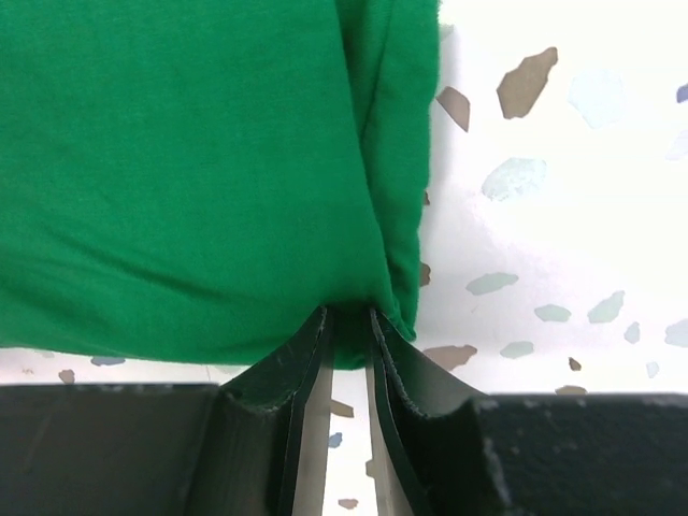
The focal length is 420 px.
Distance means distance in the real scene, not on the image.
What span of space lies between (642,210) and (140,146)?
6.25 inches

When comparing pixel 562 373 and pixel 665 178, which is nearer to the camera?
pixel 665 178

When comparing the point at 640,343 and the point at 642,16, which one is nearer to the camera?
the point at 642,16

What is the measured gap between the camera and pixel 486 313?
150 millimetres

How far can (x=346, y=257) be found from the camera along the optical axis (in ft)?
0.47

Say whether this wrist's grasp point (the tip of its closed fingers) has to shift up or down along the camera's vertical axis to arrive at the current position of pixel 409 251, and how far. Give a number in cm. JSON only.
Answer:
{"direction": "up", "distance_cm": 2.2}

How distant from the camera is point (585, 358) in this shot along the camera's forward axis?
0.492 feet

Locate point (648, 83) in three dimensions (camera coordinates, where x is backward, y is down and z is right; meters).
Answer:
(-0.113, -0.049, 0.080)

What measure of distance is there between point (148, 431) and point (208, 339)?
0.14 meters

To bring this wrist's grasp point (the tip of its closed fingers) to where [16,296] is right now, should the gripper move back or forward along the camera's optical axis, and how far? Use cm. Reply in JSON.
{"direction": "forward", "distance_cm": 1.9}

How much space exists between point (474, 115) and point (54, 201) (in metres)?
0.14

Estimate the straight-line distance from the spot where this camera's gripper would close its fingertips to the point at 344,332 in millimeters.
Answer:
8

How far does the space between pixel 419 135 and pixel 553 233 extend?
53mm

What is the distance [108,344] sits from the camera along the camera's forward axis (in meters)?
0.17

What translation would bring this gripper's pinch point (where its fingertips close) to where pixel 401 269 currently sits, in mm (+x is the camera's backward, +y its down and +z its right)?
(7, -16, 18)

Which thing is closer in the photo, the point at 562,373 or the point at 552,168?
the point at 552,168

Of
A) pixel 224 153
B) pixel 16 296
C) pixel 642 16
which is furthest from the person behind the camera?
pixel 16 296

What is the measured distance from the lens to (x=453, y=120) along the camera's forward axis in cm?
12.6

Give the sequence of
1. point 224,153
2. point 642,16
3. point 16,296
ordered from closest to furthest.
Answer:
point 642,16, point 224,153, point 16,296

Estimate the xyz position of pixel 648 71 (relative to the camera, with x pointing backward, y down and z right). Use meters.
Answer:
(-0.112, -0.052, 0.080)

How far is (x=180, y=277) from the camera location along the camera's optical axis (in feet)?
0.51

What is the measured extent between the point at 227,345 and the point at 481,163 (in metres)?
0.11

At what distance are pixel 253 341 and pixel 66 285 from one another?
3.00 inches

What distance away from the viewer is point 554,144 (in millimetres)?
124

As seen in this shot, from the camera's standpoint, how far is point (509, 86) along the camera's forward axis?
119mm

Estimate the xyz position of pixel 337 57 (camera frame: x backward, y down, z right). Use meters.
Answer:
(-0.121, -0.060, -0.005)

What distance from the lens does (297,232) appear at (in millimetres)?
142
